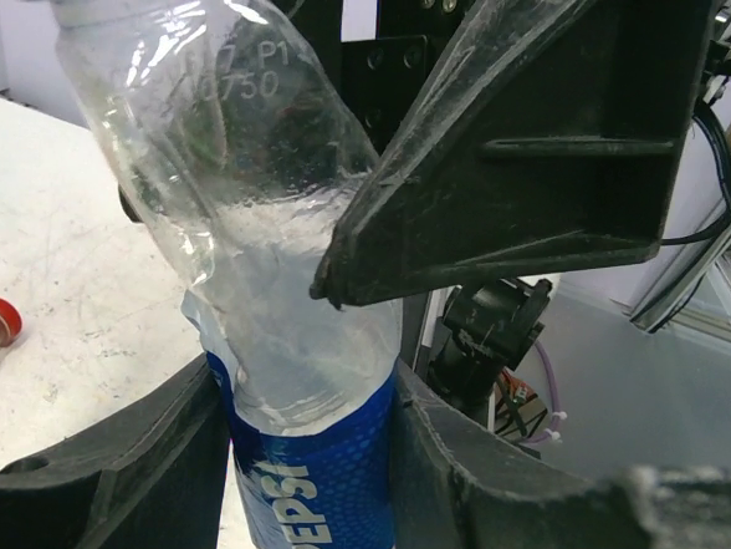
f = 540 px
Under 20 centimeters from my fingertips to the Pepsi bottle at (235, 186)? yes
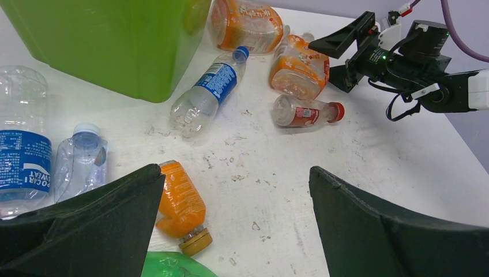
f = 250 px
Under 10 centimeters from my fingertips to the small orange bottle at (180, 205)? no
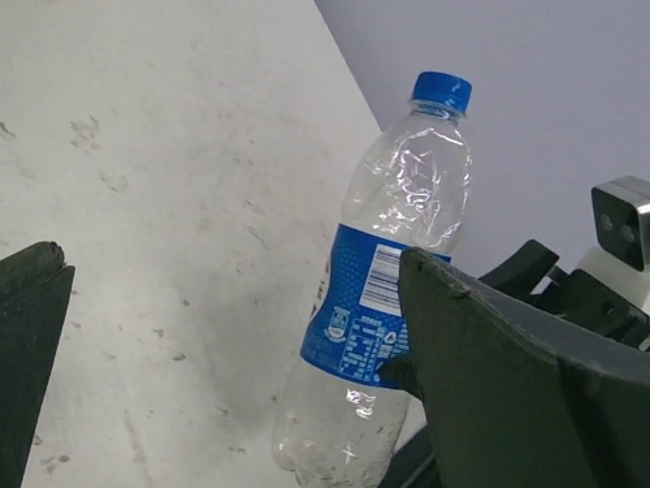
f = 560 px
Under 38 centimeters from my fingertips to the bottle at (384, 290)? yes
